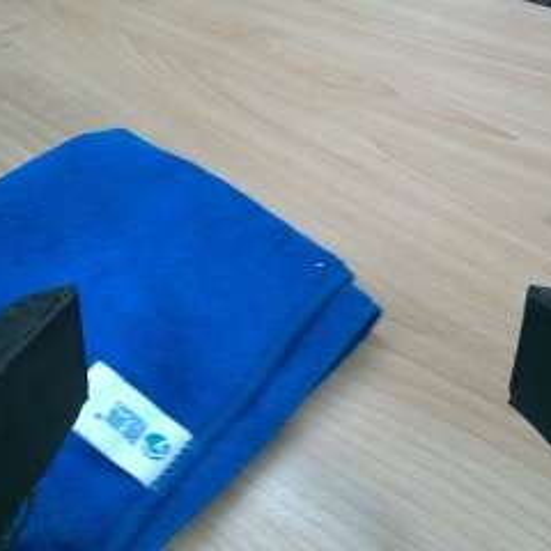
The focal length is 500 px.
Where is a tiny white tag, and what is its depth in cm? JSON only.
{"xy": [122, 425], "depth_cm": 13.9}
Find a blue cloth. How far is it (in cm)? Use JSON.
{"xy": [228, 313], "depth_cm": 17.6}
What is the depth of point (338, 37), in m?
0.35
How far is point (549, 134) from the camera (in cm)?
27.1
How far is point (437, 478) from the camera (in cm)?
15.3
